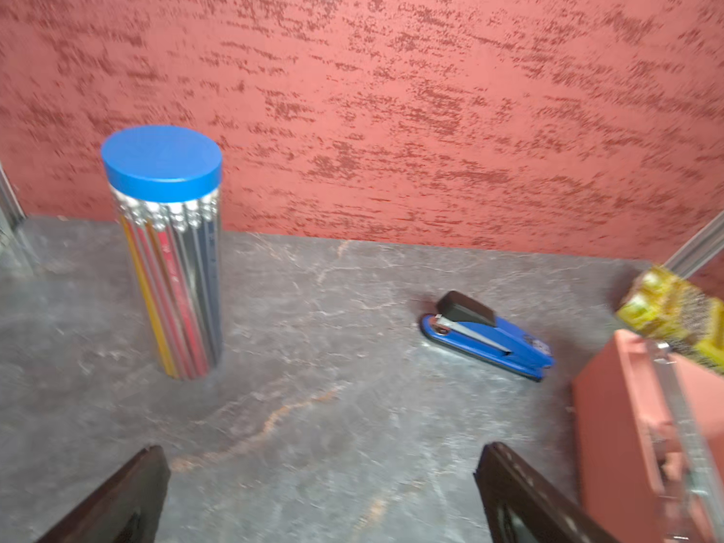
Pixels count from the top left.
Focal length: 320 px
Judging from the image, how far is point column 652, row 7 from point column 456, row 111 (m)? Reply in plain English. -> Estimated: 0.233 metres.
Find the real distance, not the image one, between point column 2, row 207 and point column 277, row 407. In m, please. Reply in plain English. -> Roughly 0.423 metres in a straight line.
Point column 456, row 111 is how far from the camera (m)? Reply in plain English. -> That's 0.452 metres.
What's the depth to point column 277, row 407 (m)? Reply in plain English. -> Roughly 0.306 metres.
